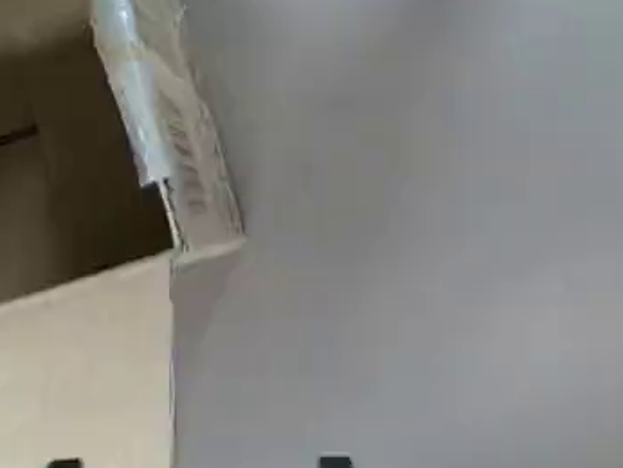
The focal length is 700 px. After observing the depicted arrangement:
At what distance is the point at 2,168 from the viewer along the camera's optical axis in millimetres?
473

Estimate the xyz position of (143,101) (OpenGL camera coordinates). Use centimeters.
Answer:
(-6.7, 5.2, -27.1)

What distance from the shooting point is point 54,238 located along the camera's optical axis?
0.472 metres

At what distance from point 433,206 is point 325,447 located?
17.5 centimetres

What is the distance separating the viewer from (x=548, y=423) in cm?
46.3

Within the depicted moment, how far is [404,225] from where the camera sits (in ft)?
1.528

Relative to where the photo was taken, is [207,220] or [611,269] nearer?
[207,220]

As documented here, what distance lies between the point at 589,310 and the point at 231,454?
0.827ft

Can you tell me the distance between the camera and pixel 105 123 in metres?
0.471

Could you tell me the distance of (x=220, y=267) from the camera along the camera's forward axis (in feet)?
1.539

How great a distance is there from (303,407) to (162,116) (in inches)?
9.82

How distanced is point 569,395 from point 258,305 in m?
0.208

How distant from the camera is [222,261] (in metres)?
0.469

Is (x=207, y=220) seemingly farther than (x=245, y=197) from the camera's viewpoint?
No

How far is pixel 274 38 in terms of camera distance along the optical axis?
0.469 m

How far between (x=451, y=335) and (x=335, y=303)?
0.077 meters

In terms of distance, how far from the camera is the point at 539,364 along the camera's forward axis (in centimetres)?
46.3

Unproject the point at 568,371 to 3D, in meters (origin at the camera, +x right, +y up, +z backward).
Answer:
(0.163, -0.088, -0.463)

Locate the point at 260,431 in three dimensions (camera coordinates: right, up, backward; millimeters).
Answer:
(-35, -133, -468)

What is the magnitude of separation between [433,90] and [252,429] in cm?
25.5

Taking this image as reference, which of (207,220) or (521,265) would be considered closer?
(207,220)
